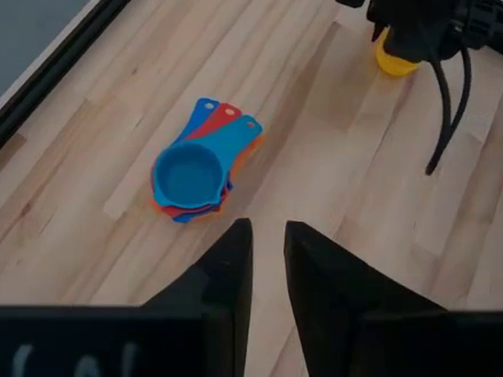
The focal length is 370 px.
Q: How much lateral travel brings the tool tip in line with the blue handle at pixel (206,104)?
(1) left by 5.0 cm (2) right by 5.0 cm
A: 1
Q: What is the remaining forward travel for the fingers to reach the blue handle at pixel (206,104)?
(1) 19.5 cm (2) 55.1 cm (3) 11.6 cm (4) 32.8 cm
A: 4
